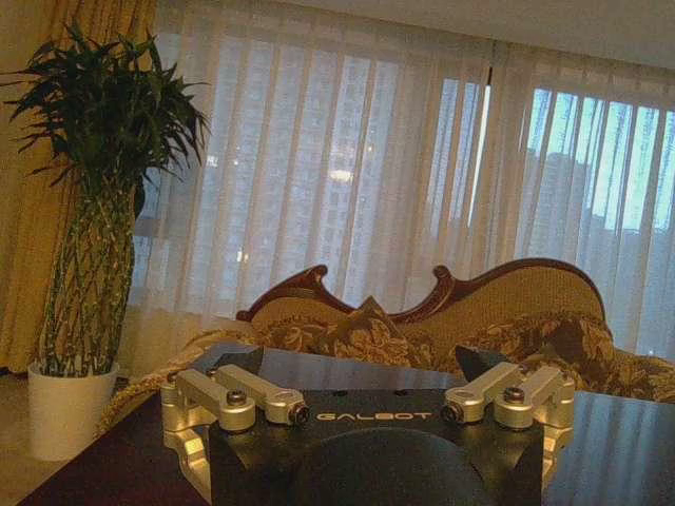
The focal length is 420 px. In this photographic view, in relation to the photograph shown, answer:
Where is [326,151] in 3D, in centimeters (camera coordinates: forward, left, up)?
(250.4, 7.9, 64.9)

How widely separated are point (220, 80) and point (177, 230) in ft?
3.061

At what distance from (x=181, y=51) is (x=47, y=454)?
219.6cm

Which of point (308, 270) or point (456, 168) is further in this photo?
point (456, 168)

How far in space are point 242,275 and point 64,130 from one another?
1185 mm

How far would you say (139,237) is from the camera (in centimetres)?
246.2

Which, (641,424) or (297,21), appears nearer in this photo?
(641,424)

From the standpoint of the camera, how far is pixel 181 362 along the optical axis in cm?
115.1

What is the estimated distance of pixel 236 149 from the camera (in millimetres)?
2484

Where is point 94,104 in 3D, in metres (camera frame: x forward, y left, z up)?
(1.544, 0.920, 0.578)

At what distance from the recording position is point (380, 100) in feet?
8.228

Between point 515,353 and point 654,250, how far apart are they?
1.657 metres

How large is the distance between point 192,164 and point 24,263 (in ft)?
3.524

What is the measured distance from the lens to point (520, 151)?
257.4 centimetres

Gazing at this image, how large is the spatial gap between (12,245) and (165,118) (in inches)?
53.65

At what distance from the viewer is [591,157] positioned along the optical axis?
2.589m

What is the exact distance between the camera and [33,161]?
226.4cm

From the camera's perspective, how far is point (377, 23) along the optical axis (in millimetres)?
2491

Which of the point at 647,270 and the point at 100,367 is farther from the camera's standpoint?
the point at 647,270

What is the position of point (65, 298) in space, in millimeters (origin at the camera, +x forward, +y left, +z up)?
(1700, 1130, -166)

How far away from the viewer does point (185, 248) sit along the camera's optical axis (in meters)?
2.489

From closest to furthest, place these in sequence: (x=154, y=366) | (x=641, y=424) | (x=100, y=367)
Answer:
1. (x=641, y=424)
2. (x=100, y=367)
3. (x=154, y=366)

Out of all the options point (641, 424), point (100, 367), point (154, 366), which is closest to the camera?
point (641, 424)
